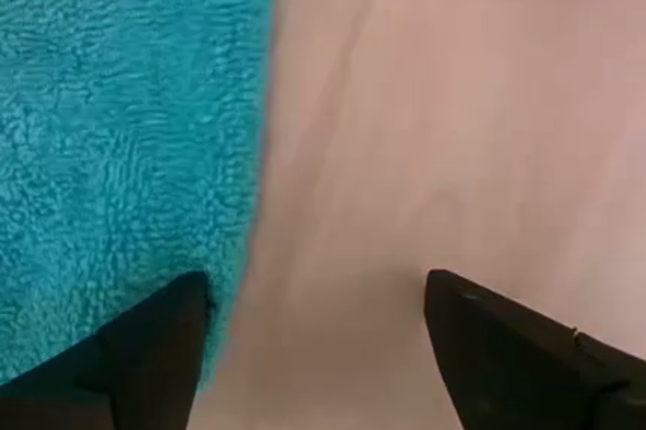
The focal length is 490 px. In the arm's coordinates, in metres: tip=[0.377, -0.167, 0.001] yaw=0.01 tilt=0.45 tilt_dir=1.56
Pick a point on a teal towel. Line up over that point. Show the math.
Teal towel: at (24, 73)
Going straight down, the gripper lands at: (310, 296)
Gap right in the image ≈ -0.068 m
Gap up in the image ≈ 0.054 m
Image right, in the arm's axes = (cos(yaw), sin(yaw)) = (cos(0.01), sin(0.01)) = (1.000, 0.010)
Image up, in the arm's axes = (-sin(yaw), cos(yaw)) = (-0.010, 1.000)
Move = gap right × image right + gap up × image up = -0.068 × (1.000, 0.010) + 0.054 × (-0.010, 1.000) = (-0.069, 0.053) m
New position = tip + move = (0.377, -0.167) + (-0.069, 0.053) = (0.308, -0.114) m
Distance to move = √((-0.069)² + 0.053²) = 0.087 m
Lined up to begin with (within 0.02 m)? 0.087 ≥ 0.02, so no
